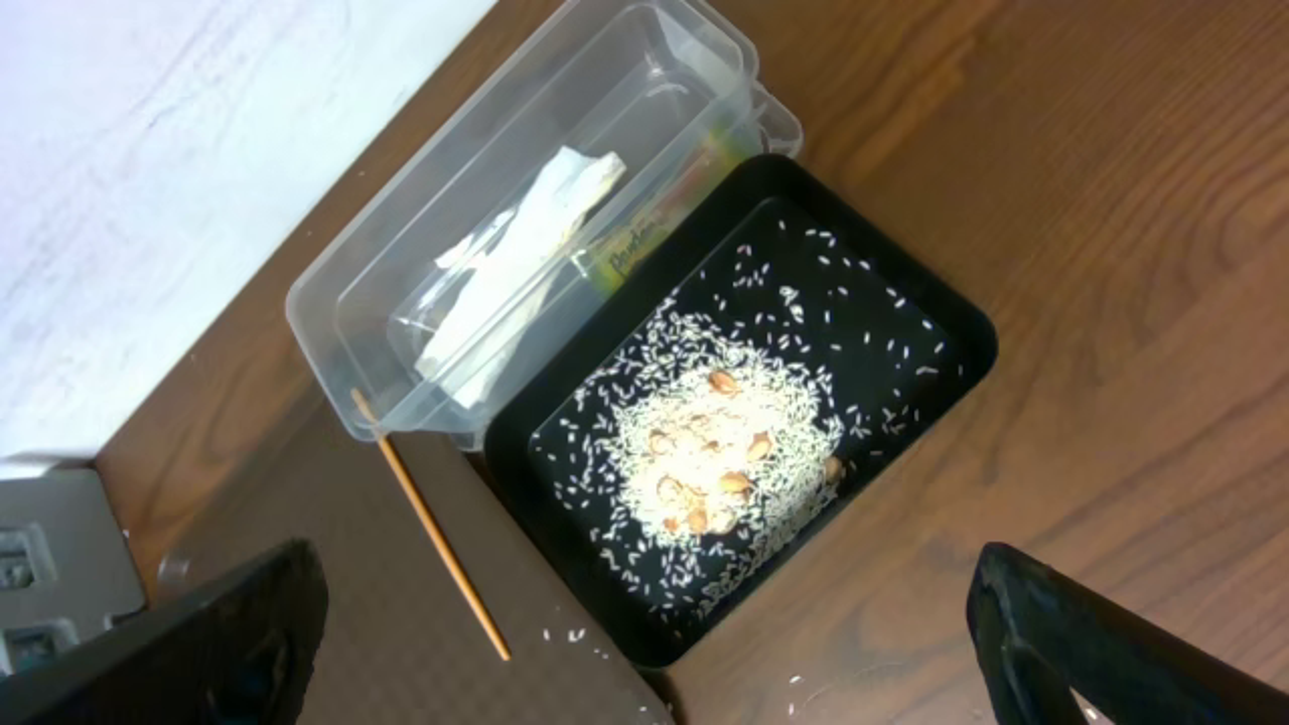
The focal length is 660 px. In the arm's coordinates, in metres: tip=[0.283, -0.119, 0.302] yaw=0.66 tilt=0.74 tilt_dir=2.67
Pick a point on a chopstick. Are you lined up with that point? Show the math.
Chopstick: pixel (417, 502)
Going straight down, the gripper lands at: (838, 536)
Gap right in the image ≈ -0.293 m
Gap up in the image ≈ 0.020 m
Image right, in the arm's axes = (cos(yaw), sin(yaw)) = (cos(0.66), sin(0.66)) = (0.790, 0.613)
Image up, in the arm's axes = (-sin(yaw), cos(yaw)) = (-0.613, 0.790)
Move = gap right × image right + gap up × image up = -0.293 × (0.790, 0.613) + 0.020 × (-0.613, 0.790) = (-0.244, -0.164) m
New position = tip + move = (0.283, -0.119) + (-0.244, -0.164) = (0.039, -0.283) m
Length of the move = √((-0.244)² + (-0.164)²) = 0.294 m
Lined up (within 0.02 m)? 0.294 ≥ 0.02, so no
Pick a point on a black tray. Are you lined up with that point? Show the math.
Black tray: pixel (929, 333)
Going straight down, the gripper lands at: (838, 536)
Gap right in the image ≈ 0.059 m
Gap up in the image ≈ 0.115 m
Image right, in the arm's axes = (cos(yaw), sin(yaw)) = (cos(0.66), sin(0.66)) = (0.790, 0.613)
Image up, in the arm's axes = (-sin(yaw), cos(yaw)) = (-0.613, 0.790)
Move = gap right × image right + gap up × image up = 0.059 × (0.790, 0.613) + 0.115 × (-0.613, 0.790) = (-0.024, 0.127) m
New position = tip + move = (0.283, -0.119) + (-0.024, 0.127) = (0.259, 0.008) m
Length of the move = √((-0.024)² + 0.127²) = 0.129 m
Lined up (within 0.02 m)? 0.129 ≥ 0.02, so no
